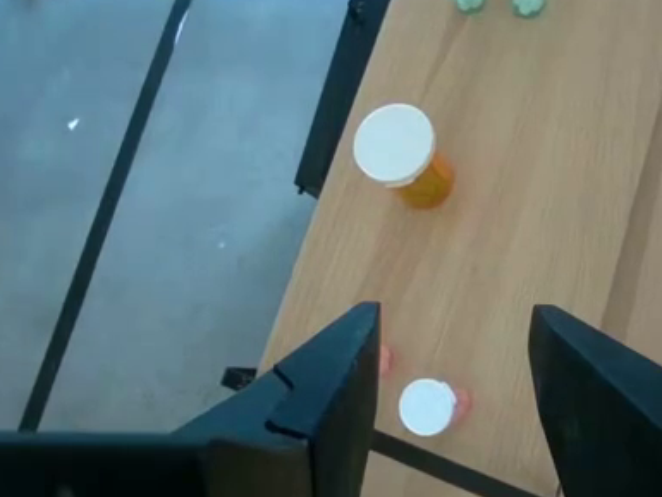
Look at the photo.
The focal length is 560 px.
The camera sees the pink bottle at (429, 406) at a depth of eleven inches.
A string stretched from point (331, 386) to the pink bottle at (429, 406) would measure eight inches.
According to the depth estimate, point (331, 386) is three inches from the camera.
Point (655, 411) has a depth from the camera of two inches.
